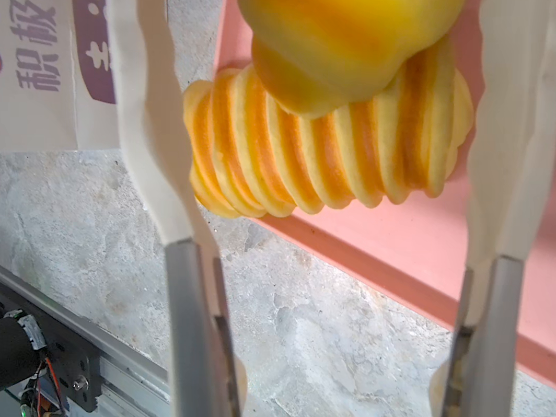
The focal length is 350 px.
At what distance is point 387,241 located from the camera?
17.1cm

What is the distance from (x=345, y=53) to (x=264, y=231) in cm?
13.5

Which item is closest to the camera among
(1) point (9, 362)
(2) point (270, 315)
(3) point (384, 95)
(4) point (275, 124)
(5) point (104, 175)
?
(3) point (384, 95)

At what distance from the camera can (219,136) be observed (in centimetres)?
16.7

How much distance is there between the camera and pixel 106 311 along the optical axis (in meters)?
0.347

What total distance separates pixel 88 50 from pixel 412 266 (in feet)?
0.641

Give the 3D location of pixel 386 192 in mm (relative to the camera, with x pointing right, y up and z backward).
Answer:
(44, 6, -137)

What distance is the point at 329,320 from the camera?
0.204m

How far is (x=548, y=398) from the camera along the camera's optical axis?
0.136 metres

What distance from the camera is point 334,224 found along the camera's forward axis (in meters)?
0.188

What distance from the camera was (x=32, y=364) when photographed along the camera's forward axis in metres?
0.394

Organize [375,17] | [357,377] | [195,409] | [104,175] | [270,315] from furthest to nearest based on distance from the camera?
[104,175] → [270,315] → [357,377] → [375,17] → [195,409]

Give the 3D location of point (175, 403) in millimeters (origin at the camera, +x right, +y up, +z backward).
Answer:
(-18, -33, -66)

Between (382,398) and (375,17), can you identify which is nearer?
(375,17)

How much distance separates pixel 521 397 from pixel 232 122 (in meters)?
0.181

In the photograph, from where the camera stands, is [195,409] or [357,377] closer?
[195,409]

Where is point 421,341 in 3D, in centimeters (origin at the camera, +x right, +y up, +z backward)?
(7.6, -6.6, -17.0)

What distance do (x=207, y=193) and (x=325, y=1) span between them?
0.107 metres

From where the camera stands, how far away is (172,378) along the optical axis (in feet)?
0.224

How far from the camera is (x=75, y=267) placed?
14.33 inches

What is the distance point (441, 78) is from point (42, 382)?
0.479m

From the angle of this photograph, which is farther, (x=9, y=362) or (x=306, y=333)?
(x=9, y=362)

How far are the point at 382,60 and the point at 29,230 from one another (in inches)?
16.00
